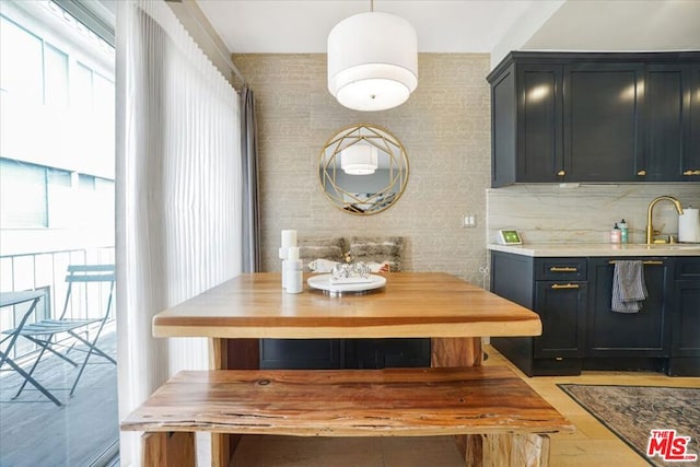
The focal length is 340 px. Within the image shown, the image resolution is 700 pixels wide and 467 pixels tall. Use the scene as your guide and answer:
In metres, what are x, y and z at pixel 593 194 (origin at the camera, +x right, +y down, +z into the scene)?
(2.33, -0.38, 3.22)

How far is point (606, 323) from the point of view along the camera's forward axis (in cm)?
262

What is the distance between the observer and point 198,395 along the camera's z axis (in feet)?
4.11

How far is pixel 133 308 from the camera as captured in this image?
5.19 feet

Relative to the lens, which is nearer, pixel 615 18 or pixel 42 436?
pixel 42 436

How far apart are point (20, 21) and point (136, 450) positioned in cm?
184

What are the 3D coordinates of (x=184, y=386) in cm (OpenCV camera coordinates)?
(-65, 60, 132)

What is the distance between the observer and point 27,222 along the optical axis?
1208 mm

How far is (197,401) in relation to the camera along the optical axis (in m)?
1.21

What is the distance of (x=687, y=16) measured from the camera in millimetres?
2385

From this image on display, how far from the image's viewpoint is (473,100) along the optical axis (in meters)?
3.32

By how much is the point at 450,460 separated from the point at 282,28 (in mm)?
3302

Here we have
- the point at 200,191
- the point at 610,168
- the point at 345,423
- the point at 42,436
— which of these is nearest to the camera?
the point at 345,423

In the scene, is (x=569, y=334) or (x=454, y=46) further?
(x=454, y=46)

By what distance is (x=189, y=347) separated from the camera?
219 cm

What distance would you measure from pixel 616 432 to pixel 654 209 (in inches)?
91.7

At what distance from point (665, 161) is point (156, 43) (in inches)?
153

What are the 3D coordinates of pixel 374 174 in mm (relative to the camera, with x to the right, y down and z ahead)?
(243, -584, 3322)

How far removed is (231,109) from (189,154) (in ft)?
3.21

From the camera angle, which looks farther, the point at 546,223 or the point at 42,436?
the point at 546,223

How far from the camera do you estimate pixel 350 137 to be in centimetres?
331

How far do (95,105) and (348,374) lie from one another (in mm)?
1660

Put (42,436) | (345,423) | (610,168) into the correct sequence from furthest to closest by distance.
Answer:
(610,168), (42,436), (345,423)
